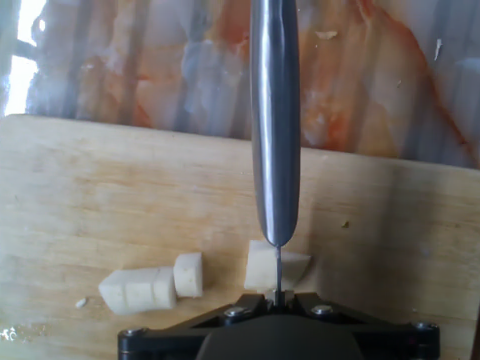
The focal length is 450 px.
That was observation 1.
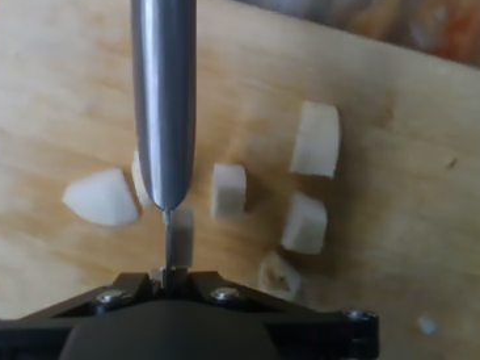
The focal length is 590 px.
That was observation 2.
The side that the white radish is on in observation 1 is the left.
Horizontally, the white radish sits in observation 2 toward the right.
